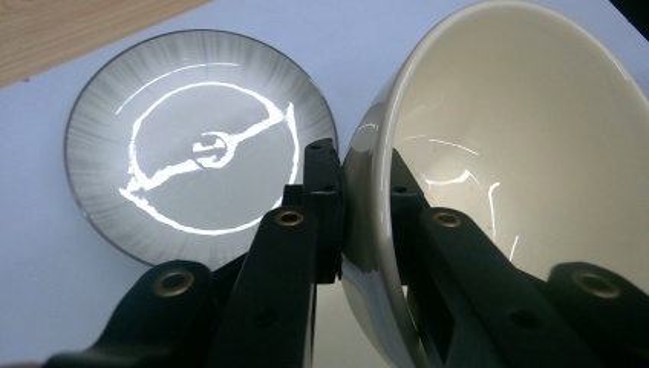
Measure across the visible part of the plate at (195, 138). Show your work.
True size ≈ 17.6 cm
Edge pixels: (107, 239), (265, 45)
Size in pixels = √((265 - 107)² + (239 - 45)²) = 250 px
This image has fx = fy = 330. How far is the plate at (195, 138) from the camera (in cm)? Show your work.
Distance = focal length × true size / size in pixels = 330 × 17.6 / 250 = 23.2 cm
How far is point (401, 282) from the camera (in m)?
0.080
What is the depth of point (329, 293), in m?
0.251
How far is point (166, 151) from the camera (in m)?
0.249
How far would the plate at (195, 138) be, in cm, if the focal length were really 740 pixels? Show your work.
Distance = focal length × true size / size in pixels = 740 × 17.6 / 250 = 52.1 cm
